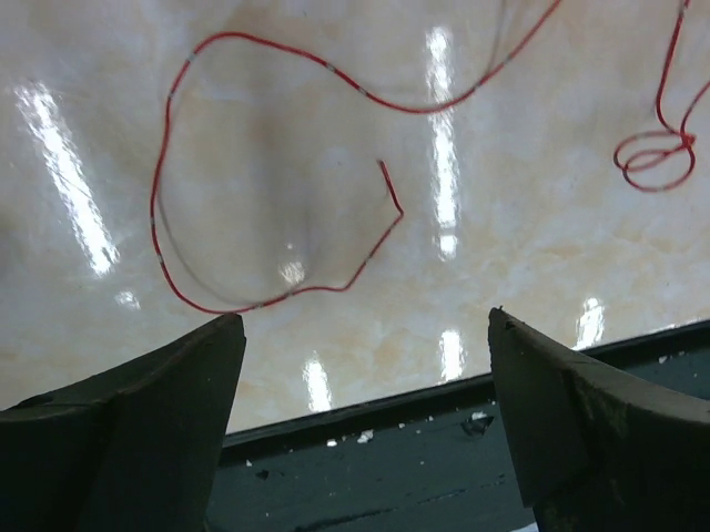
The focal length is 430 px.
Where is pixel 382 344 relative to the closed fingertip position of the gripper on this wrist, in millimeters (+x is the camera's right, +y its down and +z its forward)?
(10, 19, 64)

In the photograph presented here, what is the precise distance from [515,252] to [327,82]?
11.6 centimetres

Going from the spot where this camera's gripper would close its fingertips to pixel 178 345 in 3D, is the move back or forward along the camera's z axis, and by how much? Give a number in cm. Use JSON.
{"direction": "back", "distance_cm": 3.9}

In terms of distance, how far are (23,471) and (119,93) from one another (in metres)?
0.131

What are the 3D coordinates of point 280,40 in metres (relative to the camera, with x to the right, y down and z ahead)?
(-0.028, -0.079, 0.151)

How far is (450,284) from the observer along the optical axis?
20.7cm

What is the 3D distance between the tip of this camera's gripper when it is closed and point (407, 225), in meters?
0.059

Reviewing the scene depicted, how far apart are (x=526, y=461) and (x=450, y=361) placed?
4.56 inches

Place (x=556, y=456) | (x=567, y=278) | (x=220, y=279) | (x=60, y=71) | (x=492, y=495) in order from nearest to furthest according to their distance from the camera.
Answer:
(x=556, y=456) < (x=60, y=71) < (x=220, y=279) < (x=567, y=278) < (x=492, y=495)

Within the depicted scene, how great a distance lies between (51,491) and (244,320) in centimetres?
13.2

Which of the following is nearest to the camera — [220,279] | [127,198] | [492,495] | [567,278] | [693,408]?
[693,408]

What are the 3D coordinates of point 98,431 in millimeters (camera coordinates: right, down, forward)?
(-43, 27, 69)

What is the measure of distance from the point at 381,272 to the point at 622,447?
0.134 metres

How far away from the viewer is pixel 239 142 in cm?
16.2

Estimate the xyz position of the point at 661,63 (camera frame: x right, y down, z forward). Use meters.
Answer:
(0.128, -0.087, 0.183)

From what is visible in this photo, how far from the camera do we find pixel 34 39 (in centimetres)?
13.7

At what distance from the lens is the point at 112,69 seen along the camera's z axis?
0.473 ft

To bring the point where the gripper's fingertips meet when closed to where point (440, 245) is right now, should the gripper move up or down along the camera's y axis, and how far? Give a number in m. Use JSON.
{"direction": "up", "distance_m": 0.029}

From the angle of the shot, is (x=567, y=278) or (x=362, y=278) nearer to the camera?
(x=362, y=278)

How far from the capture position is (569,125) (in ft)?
0.610

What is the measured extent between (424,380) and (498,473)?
92 mm

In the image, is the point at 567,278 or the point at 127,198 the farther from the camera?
the point at 567,278

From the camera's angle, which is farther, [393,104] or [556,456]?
[393,104]

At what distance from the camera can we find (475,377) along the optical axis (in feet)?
0.775

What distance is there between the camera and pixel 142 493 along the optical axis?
0.083 metres

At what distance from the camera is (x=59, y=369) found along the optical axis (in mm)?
185

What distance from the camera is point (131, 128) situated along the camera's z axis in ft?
0.500
